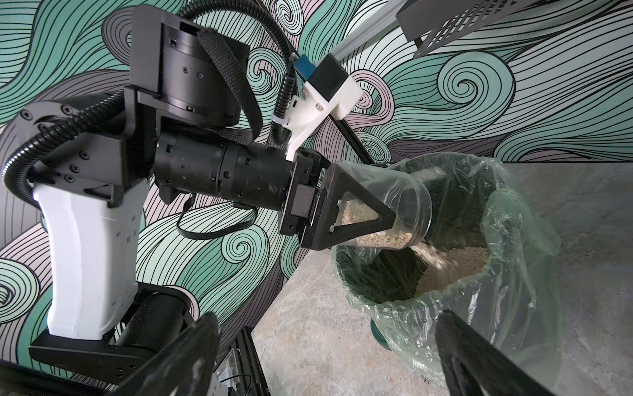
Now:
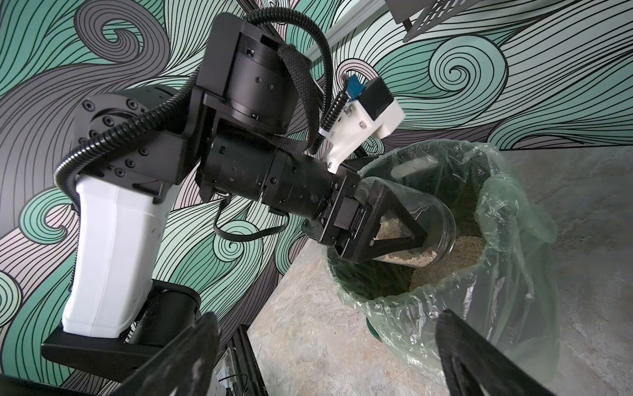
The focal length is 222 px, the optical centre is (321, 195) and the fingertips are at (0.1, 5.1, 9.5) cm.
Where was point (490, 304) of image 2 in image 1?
[494, 311]
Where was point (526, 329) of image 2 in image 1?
[528, 336]
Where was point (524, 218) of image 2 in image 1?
[527, 230]
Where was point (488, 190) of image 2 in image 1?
[493, 203]
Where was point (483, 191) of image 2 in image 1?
[488, 204]
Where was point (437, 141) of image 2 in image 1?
[445, 153]
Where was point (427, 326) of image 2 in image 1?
[433, 330]
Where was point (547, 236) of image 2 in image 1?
[550, 249]
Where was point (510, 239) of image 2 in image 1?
[513, 250]
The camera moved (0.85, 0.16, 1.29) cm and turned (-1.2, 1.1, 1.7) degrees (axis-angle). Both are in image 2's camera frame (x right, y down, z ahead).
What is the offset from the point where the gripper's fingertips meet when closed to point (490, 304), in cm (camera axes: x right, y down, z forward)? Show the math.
Match in image 1: (494, 311)
Lens distortion: small
With the camera's turn undone = (494, 311) rotated by (1.2, -1.1, -1.7) degrees = (489, 299)
Shift in y = 299 - 304 = -5 px, too small to triangulate
Depth ≈ 15.1 cm
Right of the camera ≈ 11.5 cm
Down from the camera ≈ 6.9 cm
From the fingertips = (right, down, depth) - fingertips = (11.5, 6.9, 15.1) - (0.1, 5.1, 9.5) = (11.4, 1.8, 5.6) cm
Between the fingers? no
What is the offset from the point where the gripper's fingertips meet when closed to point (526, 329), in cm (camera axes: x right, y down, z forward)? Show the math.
Match in image 1: (528, 336)
Lens distortion: small
With the camera's turn undone = (528, 336) rotated by (1.2, -1.1, -1.7) degrees = (522, 321)
Shift in y = 321 - 329 = -8 px, too small to triangulate
Depth ≈ 16.0 cm
Right of the camera ≈ 14.7 cm
Down from the camera ≈ 9.0 cm
From the fingertips = (right, down, depth) - fingertips = (14.7, 9.0, 16.0) - (0.1, 5.1, 9.5) = (14.6, 3.9, 6.5) cm
Between the fingers? no
